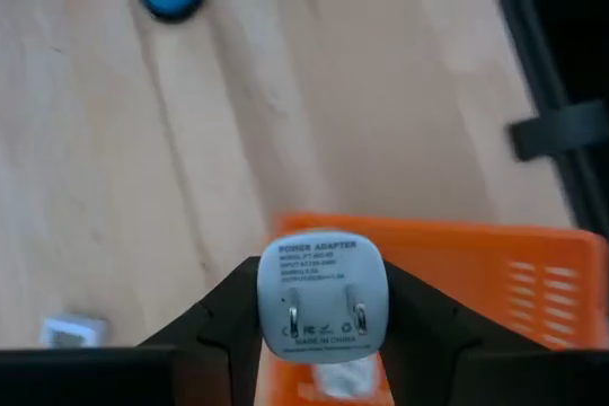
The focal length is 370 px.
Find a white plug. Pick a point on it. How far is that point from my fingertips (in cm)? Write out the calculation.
Where the fingertips would meet: at (314, 270), depth ≈ 11.0 cm
White plug: at (320, 270), depth ≈ 8.8 cm
Ahead = object depth − fingertip depth = 8.8 − 11.0 = -2.2 cm
Right of the fingertips ≈ 0.0 cm
Down from the fingertips ≈ -0.4 cm
Distance = √(ahead² + right² + down²) = √((-2.2)² + 0.0² + (-0.4)²) = 2.2 cm
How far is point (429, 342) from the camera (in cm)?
6.8
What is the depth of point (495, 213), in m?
0.221
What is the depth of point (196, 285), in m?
0.227
